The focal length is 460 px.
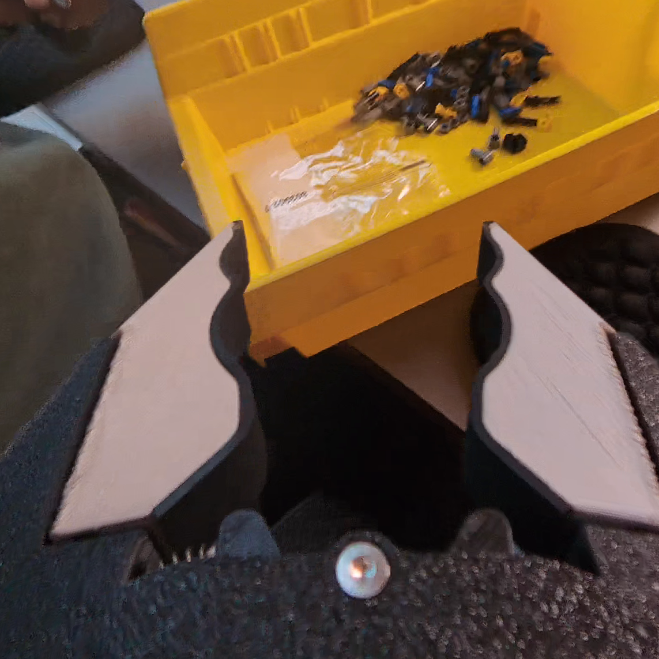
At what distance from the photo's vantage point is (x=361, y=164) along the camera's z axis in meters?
0.305

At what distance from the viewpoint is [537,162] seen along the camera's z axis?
169mm

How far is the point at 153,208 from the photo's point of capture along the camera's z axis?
36.0 centimetres

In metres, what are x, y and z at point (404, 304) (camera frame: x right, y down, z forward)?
(0.041, -0.016, 0.244)

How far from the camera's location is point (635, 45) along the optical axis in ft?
0.830

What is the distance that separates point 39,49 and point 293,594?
53.5 centimetres

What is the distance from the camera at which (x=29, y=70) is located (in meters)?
0.410

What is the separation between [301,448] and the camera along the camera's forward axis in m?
0.279

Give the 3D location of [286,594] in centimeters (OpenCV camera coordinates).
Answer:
(-0.4, 2.7, 5.4)

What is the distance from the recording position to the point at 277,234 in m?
0.275

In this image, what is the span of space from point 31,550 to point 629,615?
69 mm

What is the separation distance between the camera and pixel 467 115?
30.6cm

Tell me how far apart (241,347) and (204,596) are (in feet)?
0.195

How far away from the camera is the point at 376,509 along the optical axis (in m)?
0.249

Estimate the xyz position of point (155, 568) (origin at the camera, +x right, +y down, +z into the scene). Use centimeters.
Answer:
(-2.2, 3.0, 6.6)
